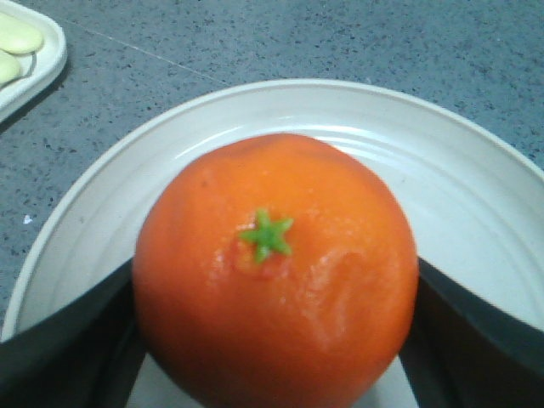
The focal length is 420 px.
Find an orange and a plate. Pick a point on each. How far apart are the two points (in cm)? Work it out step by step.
Orange: pixel (295, 327), depth ~ 7.7 cm
Plate: pixel (469, 193), depth ~ 17.5 cm
Gap across the image ~ 8.1 cm
Depth gap = 17.5 - 7.7 = 9.8 cm
Distance = sqrt(gap across the image**2 + depth gap**2) = sqrt(8.1**2 + 9.8**2) = 12.7 cm
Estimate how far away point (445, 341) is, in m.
0.085
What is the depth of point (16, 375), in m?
0.061
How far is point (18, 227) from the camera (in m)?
0.165
